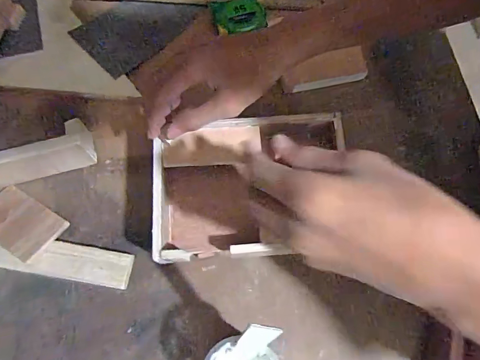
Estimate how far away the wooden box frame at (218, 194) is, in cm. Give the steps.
Edges: (152, 146), (345, 146)
True size ≈ 21.0 cm
Size in the image = 345 - 152 = 193 px
Focal length ≈ 350 px
Depth = focal length × true size / size in the image = 350 × 21.0 / 193 = 38.1 cm
